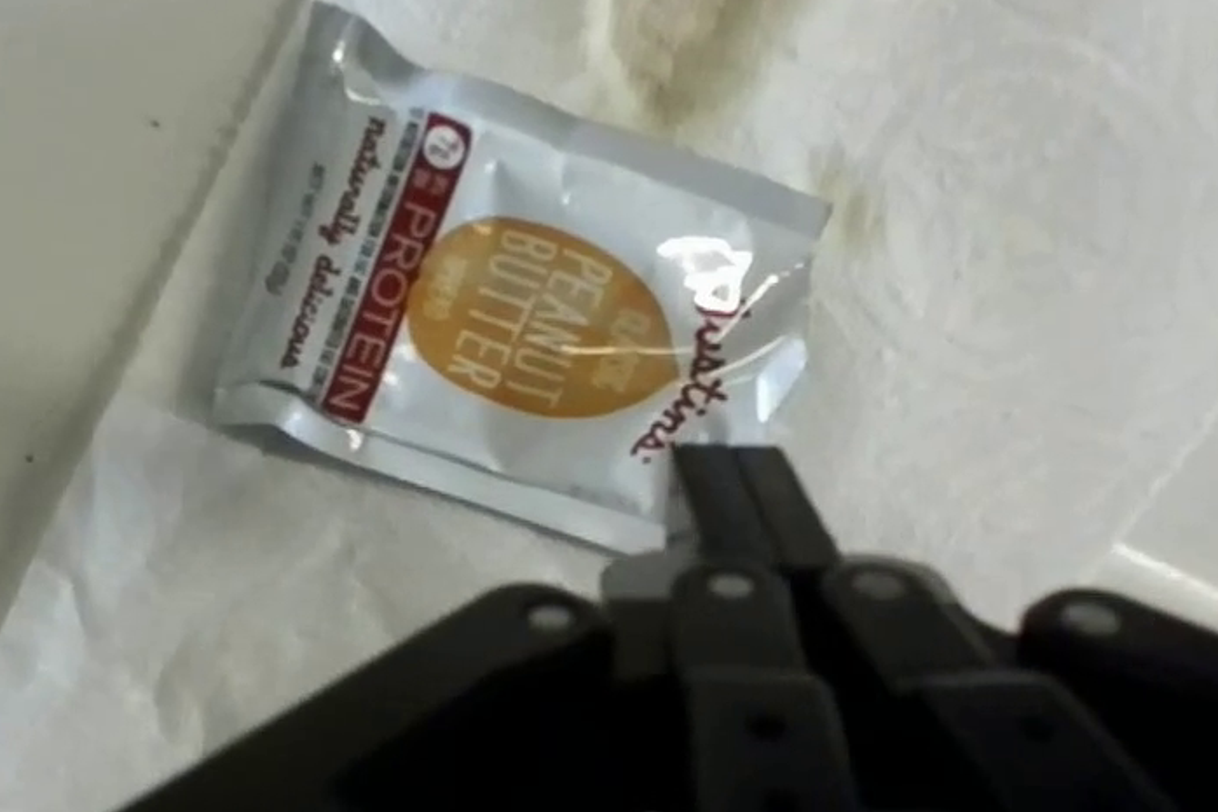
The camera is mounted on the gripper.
(1) Quick check: the silver peanut butter packet wider than 4 cm? Return a boolean.
Solution: True
(2) how long is the silver peanut butter packet actually, not in the image
Solution: 9.6 cm.
(3) How far is the white paper towel from me, looking through this camera?
Solution: 22.9 cm.
(4) i need the depth for the silver peanut butter packet
Solution: 21.5 cm.
